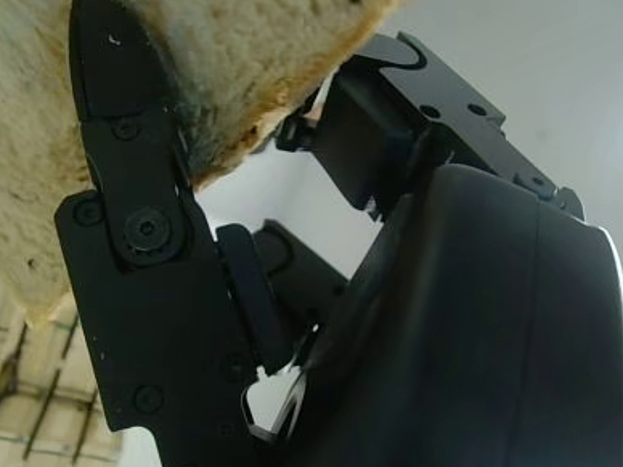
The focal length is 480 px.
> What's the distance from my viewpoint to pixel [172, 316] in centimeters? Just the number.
7
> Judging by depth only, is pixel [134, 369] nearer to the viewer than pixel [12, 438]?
Yes.
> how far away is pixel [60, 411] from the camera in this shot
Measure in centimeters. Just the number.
282
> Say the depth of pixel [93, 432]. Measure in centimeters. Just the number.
281
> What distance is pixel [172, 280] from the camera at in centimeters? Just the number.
7
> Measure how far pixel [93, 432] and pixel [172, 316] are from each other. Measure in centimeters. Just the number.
327
